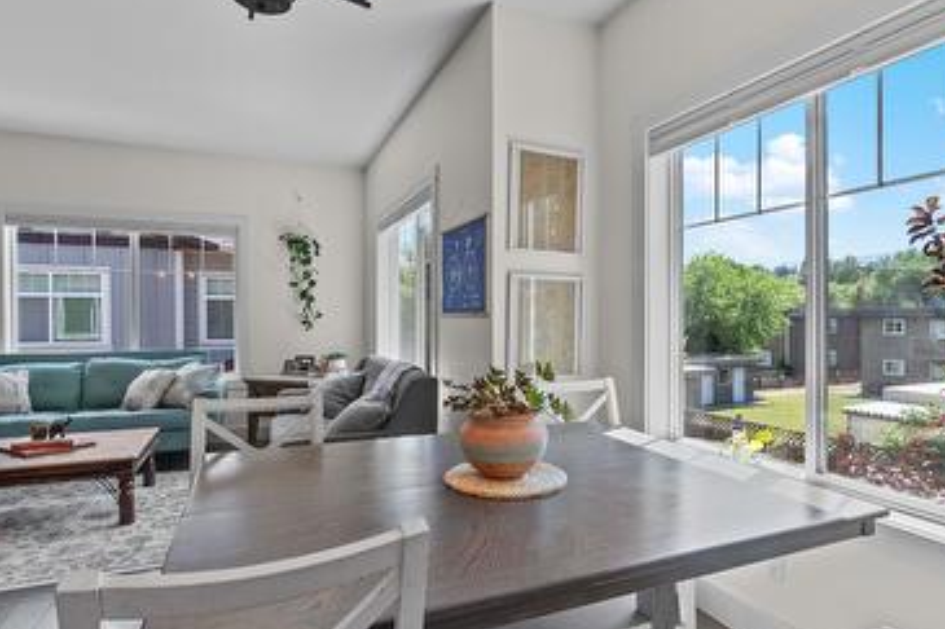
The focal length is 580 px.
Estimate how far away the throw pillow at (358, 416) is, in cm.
319.9
